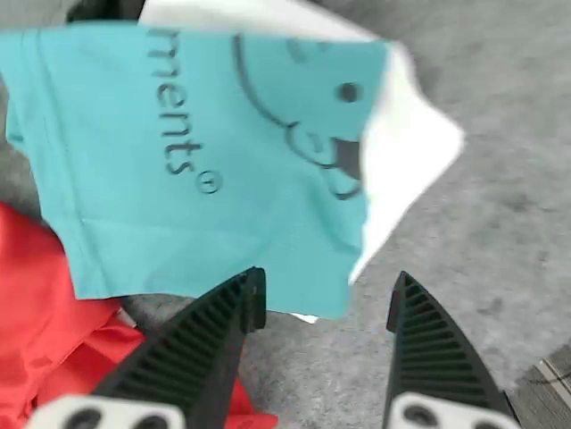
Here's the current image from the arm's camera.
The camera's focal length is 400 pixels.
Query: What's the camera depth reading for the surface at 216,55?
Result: about 6.9 inches
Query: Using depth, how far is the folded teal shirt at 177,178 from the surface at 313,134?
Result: about 2.7 inches
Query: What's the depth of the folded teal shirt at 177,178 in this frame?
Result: about 7.8 inches
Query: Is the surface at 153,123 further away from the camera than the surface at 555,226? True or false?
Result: false
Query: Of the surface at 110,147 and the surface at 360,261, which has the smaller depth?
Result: the surface at 110,147
